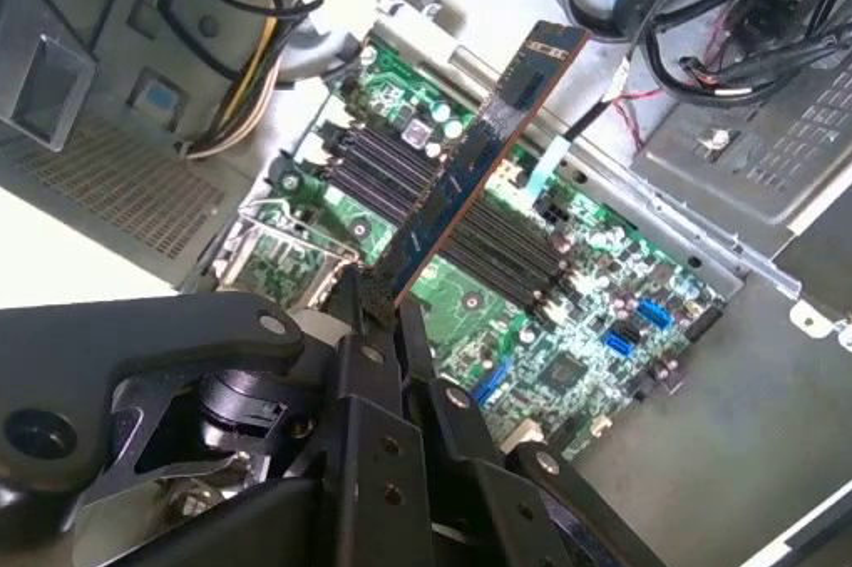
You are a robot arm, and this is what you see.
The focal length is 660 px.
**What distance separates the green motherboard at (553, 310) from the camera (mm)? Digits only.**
351

